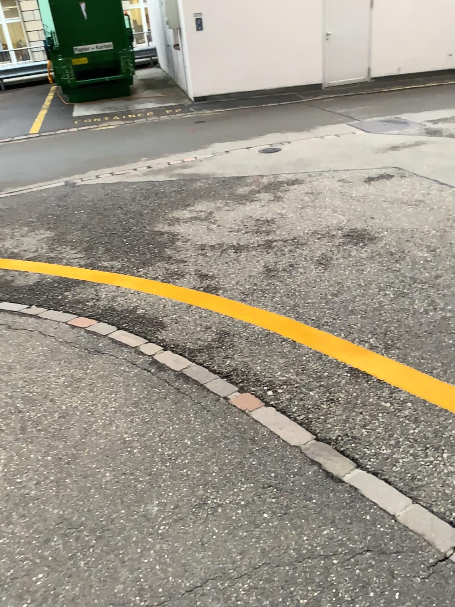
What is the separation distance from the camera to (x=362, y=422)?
204 centimetres

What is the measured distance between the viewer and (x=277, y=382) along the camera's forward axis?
7.64ft

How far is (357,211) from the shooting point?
4246mm

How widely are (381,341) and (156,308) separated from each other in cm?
134

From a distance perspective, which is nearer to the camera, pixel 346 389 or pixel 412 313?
pixel 346 389

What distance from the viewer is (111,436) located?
2068 millimetres

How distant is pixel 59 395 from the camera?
7.68 feet

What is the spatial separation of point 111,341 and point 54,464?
880 mm

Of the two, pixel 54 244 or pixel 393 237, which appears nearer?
pixel 393 237

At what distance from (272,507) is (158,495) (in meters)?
0.41

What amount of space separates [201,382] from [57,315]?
1194 millimetres

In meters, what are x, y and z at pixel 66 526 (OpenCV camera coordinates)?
(-0.54, 0.78, 1.70)

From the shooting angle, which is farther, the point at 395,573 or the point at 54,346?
the point at 54,346

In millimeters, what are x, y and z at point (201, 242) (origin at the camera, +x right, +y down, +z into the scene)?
(-199, -437, 3979)

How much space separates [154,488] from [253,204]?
332 centimetres

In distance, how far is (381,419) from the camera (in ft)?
6.68

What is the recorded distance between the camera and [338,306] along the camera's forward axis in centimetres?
286

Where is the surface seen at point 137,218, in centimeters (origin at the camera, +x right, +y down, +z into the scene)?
(-83, -73, 465)

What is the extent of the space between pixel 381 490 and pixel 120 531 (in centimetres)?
89

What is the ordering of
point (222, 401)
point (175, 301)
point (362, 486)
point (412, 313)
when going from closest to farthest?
point (362, 486) → point (222, 401) → point (412, 313) → point (175, 301)

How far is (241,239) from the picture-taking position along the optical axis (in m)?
3.94

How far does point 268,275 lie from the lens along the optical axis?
10.9ft

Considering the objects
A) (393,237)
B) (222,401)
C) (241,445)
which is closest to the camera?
(241,445)
